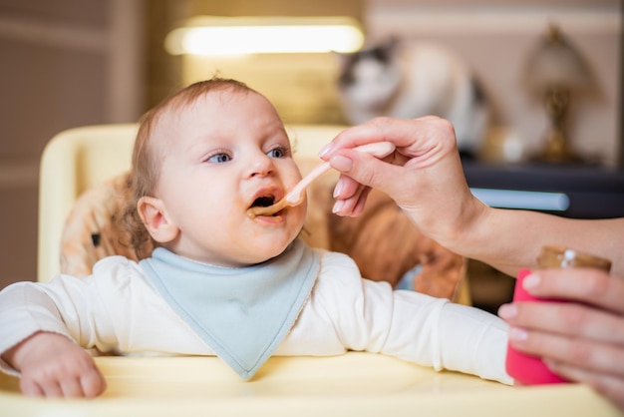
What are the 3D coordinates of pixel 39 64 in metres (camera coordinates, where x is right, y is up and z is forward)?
(-1.09, 0.58, 2.77)

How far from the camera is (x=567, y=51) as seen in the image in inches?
109

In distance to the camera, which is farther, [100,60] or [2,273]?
[100,60]

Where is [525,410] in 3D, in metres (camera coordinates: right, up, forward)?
(0.17, -0.16, 0.56)

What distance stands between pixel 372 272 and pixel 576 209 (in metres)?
1.40

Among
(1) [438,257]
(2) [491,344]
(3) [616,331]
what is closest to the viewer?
(3) [616,331]

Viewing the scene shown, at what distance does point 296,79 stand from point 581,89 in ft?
4.91

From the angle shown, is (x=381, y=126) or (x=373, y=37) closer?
(x=381, y=126)

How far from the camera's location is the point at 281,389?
779 mm

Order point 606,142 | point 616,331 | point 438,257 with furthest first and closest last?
point 606,142 → point 438,257 → point 616,331

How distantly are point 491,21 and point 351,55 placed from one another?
74 centimetres

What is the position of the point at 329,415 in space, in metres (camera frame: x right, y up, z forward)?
(0.01, -0.16, 0.55)

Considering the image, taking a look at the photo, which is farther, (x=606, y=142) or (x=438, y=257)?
(x=606, y=142)

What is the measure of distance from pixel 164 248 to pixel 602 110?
2618 mm

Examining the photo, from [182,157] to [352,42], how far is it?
121 inches

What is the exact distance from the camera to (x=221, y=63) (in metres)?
3.87

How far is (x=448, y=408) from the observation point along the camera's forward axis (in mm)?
551

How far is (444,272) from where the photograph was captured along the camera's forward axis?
3.72 ft

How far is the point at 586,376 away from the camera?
61 centimetres

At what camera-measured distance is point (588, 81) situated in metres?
2.88

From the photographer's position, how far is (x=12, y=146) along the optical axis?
8.38 ft

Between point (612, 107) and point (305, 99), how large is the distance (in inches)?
61.4

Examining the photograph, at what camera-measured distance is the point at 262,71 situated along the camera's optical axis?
3.83 metres
